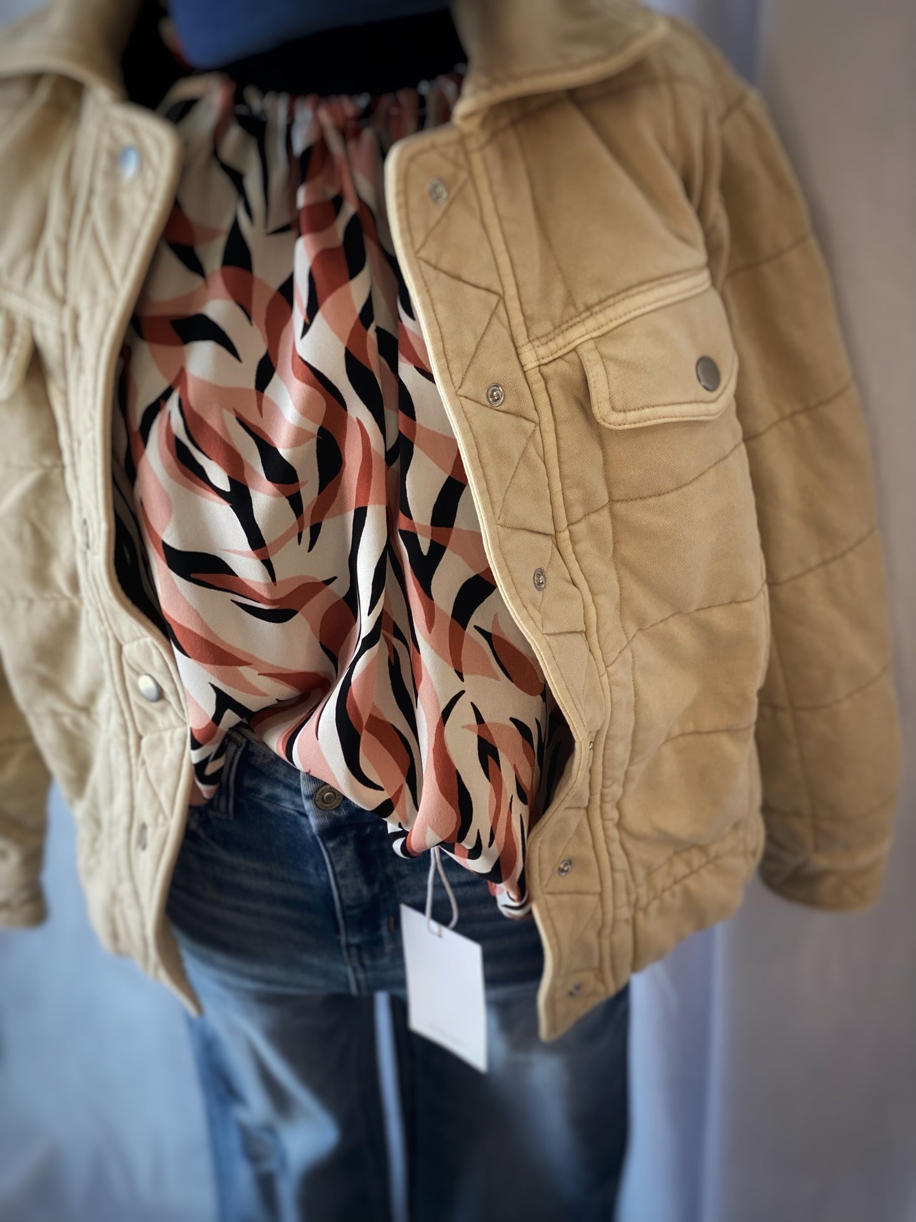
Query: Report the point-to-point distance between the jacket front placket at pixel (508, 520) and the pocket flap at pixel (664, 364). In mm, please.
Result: Around 133 millimetres
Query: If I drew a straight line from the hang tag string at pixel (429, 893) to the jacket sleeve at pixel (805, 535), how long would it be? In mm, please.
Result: Around 341 millimetres
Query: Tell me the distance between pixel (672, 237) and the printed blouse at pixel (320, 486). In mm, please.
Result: Around 258 millimetres
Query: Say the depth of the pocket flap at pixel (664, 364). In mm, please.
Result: Around 856 millimetres
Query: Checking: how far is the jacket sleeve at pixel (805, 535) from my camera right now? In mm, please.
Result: Around 973 millimetres
